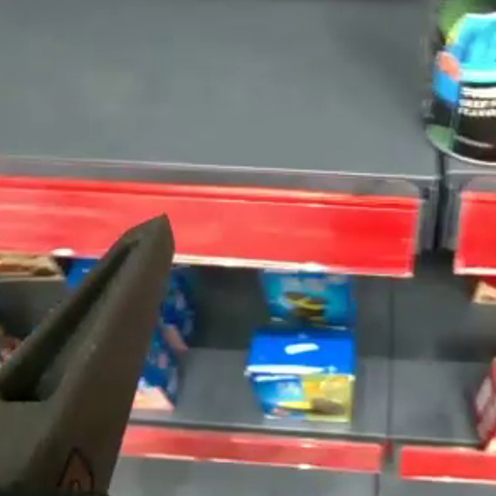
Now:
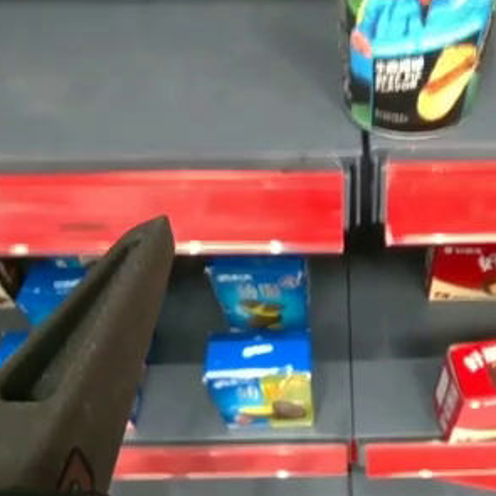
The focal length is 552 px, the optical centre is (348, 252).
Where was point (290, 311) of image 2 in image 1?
[333, 306]
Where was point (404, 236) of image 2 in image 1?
[474, 265]
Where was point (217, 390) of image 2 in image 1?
[259, 383]
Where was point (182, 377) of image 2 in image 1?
[225, 362]
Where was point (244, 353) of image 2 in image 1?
[288, 350]
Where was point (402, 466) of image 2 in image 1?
[438, 470]
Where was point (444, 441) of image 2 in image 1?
[482, 450]
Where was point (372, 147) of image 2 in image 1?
[449, 171]
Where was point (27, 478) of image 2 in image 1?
on the gripper
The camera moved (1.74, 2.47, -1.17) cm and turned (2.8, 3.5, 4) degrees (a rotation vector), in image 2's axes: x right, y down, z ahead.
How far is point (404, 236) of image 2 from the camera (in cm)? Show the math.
Same point in image 1: (474, 265)
Lens distortion: small
With the camera's turn undone = (474, 265) rotated by (-2.8, -3.5, -4) degrees = (441, 284)
Parallax in y = 284 - 236 = 48 px
Pixels from centre = 284 - 252 = 32 px
Depth = (focal length * move down - pixels from centre * move ahead) / parallax = (552 * 2.47 - 32 * (-1.17)) / 48 = (1363.44 - (-37.44)) / 48 = 1400.88 / 48 = 29.2 cm
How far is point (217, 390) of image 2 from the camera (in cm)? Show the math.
Same point in image 1: (259, 383)
Lens distortion: small
With the camera's turn undone = (259, 383) rotated by (-2.8, -3.5, -4) degrees = (233, 421)
Parallax in y = 421 - 390 = 31 px
Pixels from centre = 421 - 252 = 169 px
Depth = (focal length * move down - pixels from centre * move ahead) / parallax = (552 * 2.47 - 169 * (-1.17)) / 31 = (1363.44 - (-197.73)) / 31 = 1561.17 / 31 = 50.4 cm
